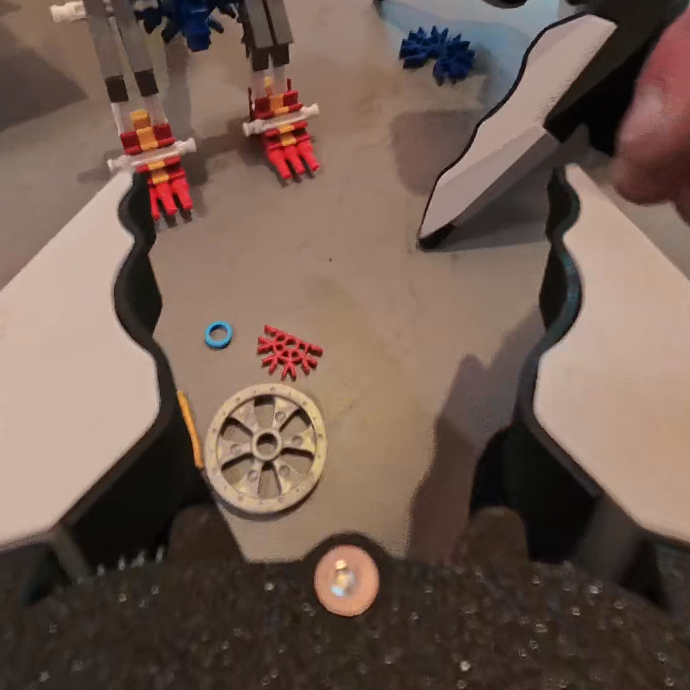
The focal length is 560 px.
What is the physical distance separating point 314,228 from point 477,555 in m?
0.178

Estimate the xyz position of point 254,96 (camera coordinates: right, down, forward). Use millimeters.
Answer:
(-37, -104, 216)

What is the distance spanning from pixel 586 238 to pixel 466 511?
11.6 centimetres

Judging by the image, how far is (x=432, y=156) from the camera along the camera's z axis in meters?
0.243

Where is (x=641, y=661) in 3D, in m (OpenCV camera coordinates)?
(0.024, 0.025, 0.053)

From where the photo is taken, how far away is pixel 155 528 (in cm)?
7.9

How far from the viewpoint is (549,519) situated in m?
0.077

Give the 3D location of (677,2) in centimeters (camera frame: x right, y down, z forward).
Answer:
(10.5, -10.7, 15.4)

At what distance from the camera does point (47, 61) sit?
24.4 cm

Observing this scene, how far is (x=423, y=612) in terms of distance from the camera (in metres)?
0.055

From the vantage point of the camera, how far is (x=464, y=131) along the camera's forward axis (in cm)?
24.9

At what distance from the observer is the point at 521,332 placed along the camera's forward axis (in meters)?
0.216

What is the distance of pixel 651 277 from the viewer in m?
0.091

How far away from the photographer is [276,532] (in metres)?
0.186
